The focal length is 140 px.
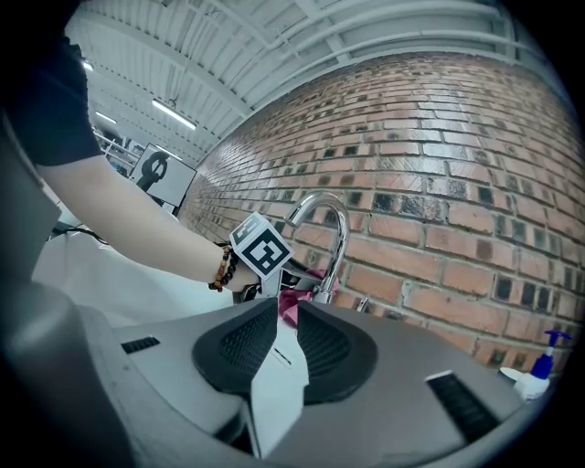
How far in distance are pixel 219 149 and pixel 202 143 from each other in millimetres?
2358

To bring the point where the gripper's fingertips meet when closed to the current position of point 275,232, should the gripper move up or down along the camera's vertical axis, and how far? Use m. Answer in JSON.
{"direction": "up", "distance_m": 0.052}

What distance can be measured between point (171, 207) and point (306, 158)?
3.872 m

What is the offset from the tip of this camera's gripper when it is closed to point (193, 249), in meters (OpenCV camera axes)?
(-0.127, -0.027, 0.067)

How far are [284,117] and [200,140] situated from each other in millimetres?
4038

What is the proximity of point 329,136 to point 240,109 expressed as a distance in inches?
93.28

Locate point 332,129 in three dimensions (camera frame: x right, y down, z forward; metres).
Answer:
(0.183, -0.424, 0.479)

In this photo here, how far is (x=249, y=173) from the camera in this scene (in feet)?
2.626

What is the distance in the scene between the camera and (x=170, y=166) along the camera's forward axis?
2.131 m

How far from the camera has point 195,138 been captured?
126.39 inches

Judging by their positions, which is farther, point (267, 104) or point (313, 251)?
point (267, 104)

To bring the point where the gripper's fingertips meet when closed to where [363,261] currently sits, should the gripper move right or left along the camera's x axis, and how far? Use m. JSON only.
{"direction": "right", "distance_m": 0.173}

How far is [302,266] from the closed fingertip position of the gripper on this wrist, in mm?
202

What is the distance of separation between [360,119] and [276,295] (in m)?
0.639

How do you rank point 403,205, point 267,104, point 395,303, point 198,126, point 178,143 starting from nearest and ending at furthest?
point 395,303 < point 403,205 < point 267,104 < point 198,126 < point 178,143

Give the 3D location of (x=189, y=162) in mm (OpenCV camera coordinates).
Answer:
(-3952, -2813, 4529)

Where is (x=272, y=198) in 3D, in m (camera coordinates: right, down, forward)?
(-0.061, -0.136, 0.553)

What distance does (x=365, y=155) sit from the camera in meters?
0.352

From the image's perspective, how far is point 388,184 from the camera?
0.946 ft

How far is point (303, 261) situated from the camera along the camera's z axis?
373mm

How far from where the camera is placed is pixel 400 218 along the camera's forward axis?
0.829ft

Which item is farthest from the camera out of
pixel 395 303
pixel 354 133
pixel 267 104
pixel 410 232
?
pixel 267 104

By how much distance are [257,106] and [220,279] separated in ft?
9.169

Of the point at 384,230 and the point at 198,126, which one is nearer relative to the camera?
the point at 384,230

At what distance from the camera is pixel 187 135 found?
3.107 m

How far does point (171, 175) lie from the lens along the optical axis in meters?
2.213
